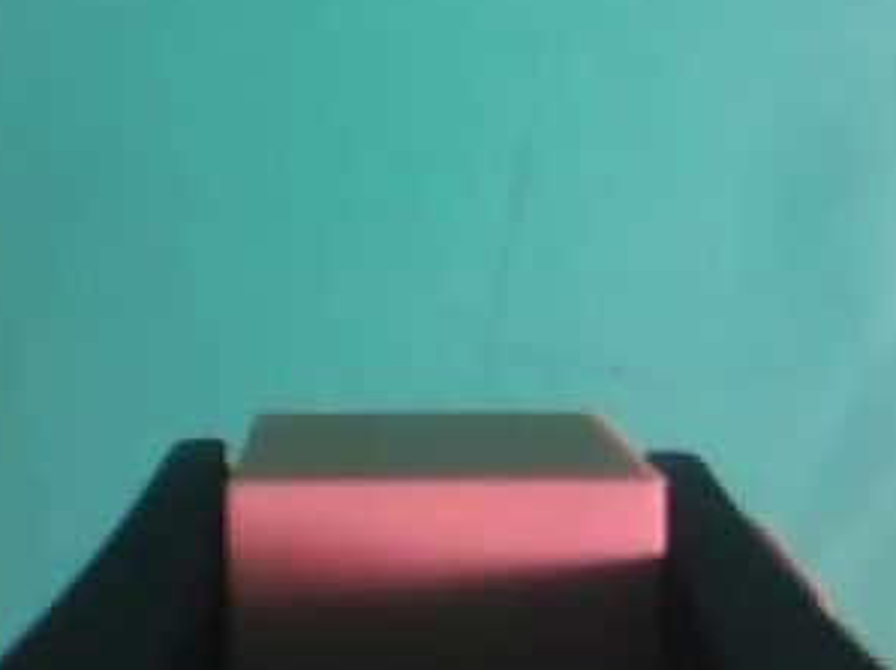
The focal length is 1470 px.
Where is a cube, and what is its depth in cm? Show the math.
Pixel: (446, 578)
Opposite edges: (230, 653), (656, 653)
Size in the image = 656 - 230 = 426 px
True size ≈ 3.0 cm
Depth = focal length * true size / size in the image = 1470 * 3.0 / 426 = 10.4 cm
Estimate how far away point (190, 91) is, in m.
0.203
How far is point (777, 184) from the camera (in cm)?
20.5
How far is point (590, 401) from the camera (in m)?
0.205
